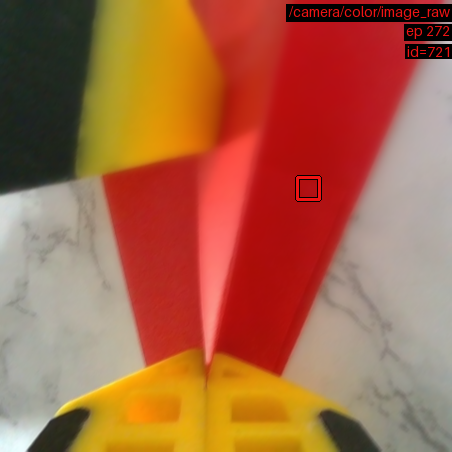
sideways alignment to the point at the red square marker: 2.3cm to the right
